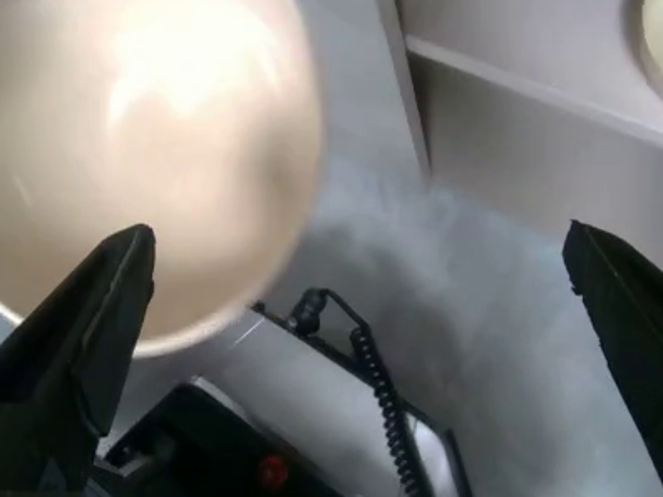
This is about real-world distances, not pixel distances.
**Please estimate how far pixel column 417, row 286 lies from pixel column 635, row 27. Use a full sentence.**
The segment joining pixel column 417, row 286 and pixel column 635, row 27 has a length of 487mm.

**Please estimate how far pixel column 240, row 342 lies from pixel column 397, row 241. Use a full sentence.**
The segment joining pixel column 240, row 342 and pixel column 397, row 241 has a length of 304mm.

**Please estimate how far pixel column 580, row 208 lies from pixel column 610, row 412. Use a full sentence.**
The segment joining pixel column 580, row 208 and pixel column 610, row 412 has a length of 275mm.

**How far from the camera would you say pixel column 417, row 286 is? Use a full sentence.**
Seen from the camera, pixel column 417, row 286 lies at a depth of 766mm.

**How far from the camera would you say pixel column 605, row 430 is? Use a full sentence.**
In this image, the depth of pixel column 605, row 430 is roughly 676mm.

**Could you estimate how far pixel column 635, row 27 is from the camera? Use a full sentence.**
The distance from the camera to pixel column 635, row 27 is 316mm.

**In this picture, how far from the camera is pixel column 397, row 241? Use a full sentence.**
The camera sees pixel column 397, row 241 at a depth of 781mm.

**Check if pixel column 610, row 412 is closer to camera than pixel column 240, row 342. (Y/N)**
N

